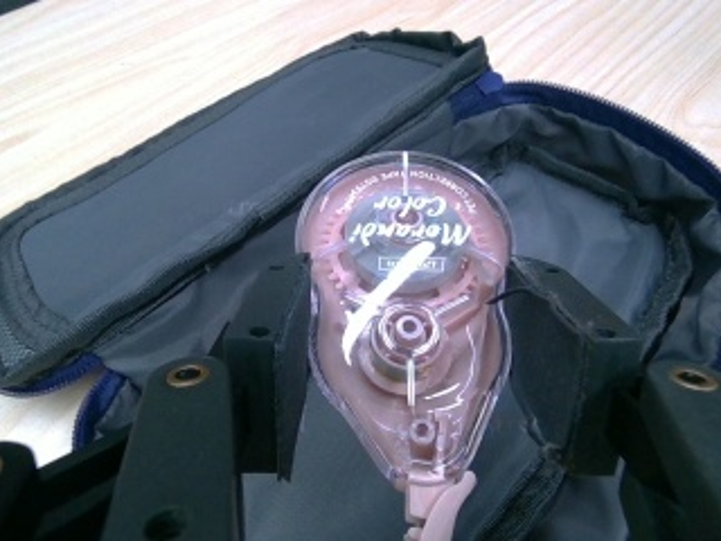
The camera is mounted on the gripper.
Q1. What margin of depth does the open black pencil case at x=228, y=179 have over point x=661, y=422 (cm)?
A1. 12.1 cm

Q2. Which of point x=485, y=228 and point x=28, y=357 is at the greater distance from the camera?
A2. point x=28, y=357

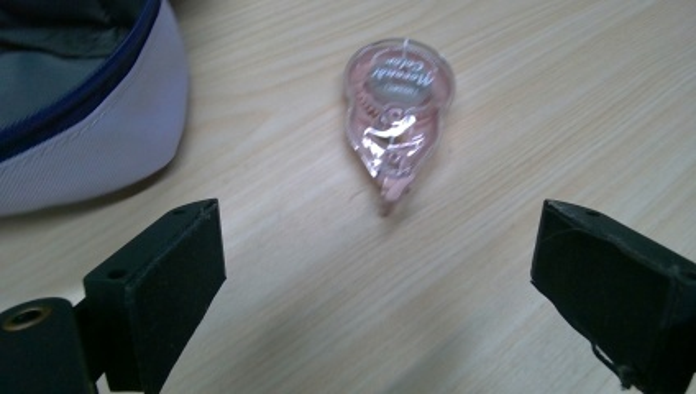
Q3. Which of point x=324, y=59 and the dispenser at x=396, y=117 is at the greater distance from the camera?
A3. point x=324, y=59

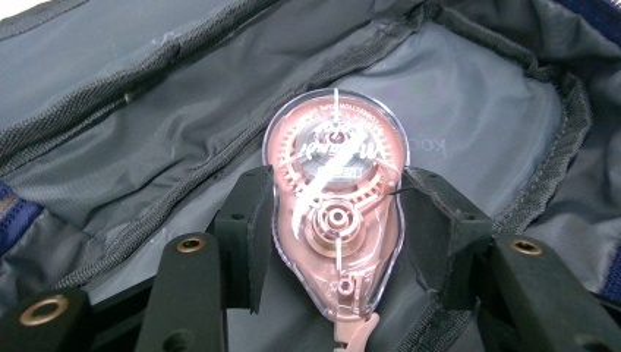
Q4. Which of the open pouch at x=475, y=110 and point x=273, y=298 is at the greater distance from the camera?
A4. the open pouch at x=475, y=110

